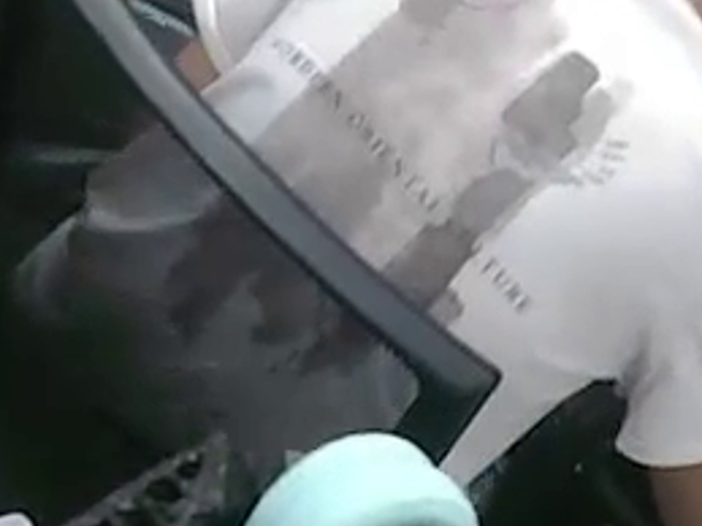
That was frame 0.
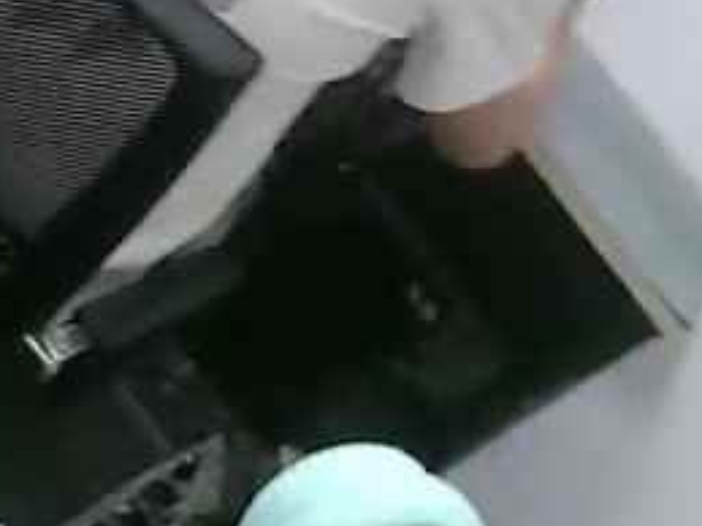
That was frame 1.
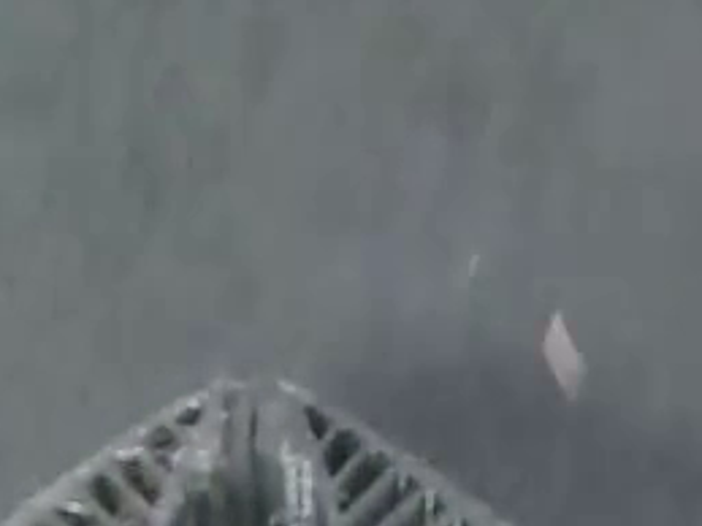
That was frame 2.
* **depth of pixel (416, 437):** 15.9 cm
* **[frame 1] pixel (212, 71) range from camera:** 60.0 cm
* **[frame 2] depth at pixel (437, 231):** 16.5 cm
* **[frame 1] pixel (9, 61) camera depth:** 67.7 cm
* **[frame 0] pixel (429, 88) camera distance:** 78.2 cm
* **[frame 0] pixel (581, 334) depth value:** 76.7 cm
